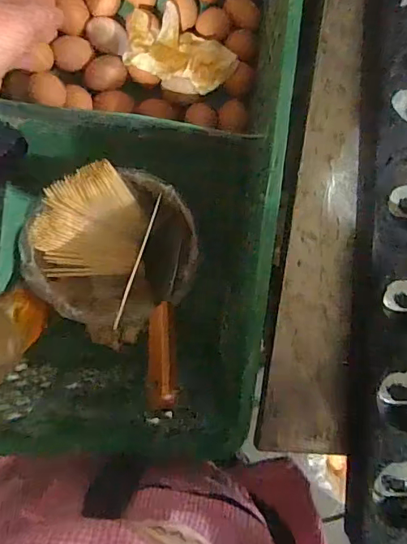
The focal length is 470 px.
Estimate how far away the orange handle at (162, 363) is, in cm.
46.3
